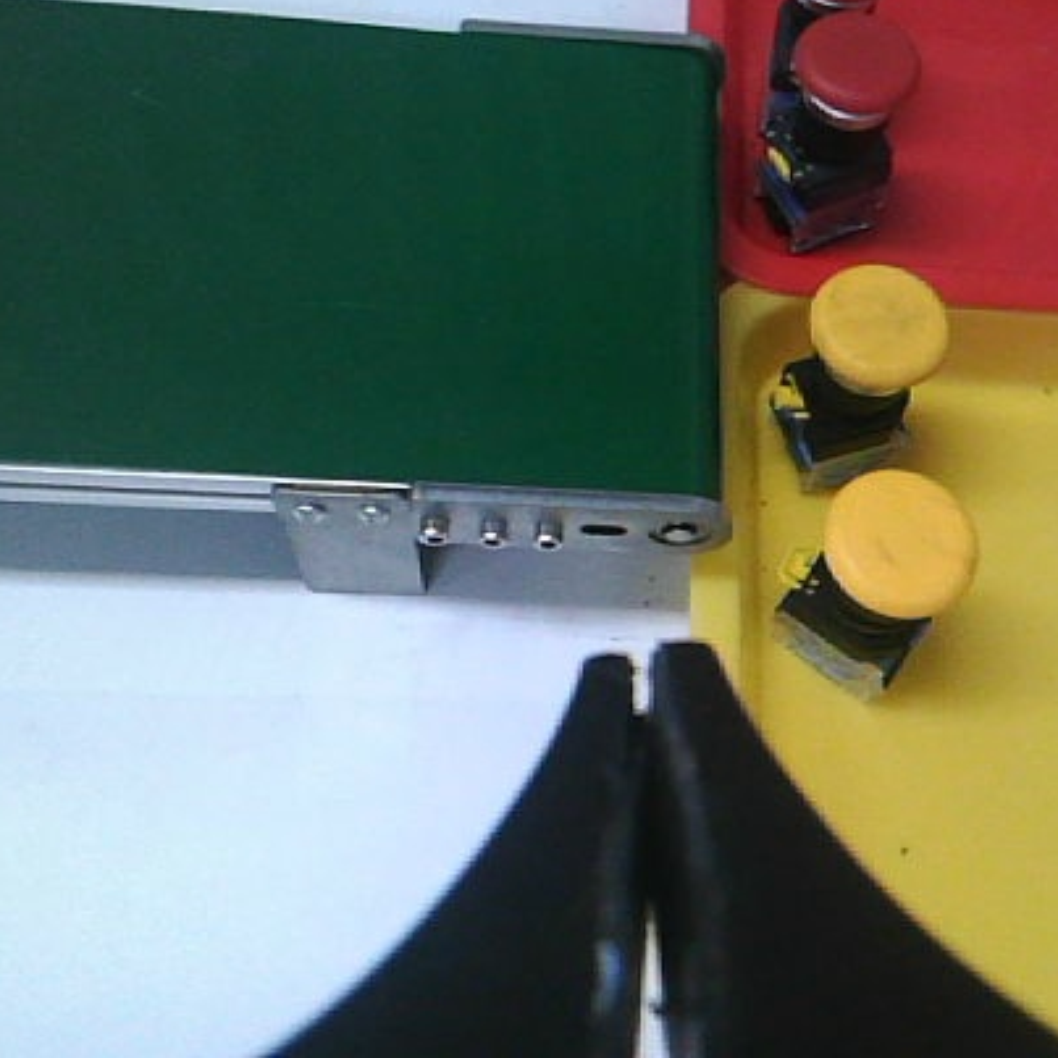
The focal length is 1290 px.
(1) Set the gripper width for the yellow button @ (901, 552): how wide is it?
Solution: 3.6 centimeters
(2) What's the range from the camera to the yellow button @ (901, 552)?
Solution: 30.9 centimeters
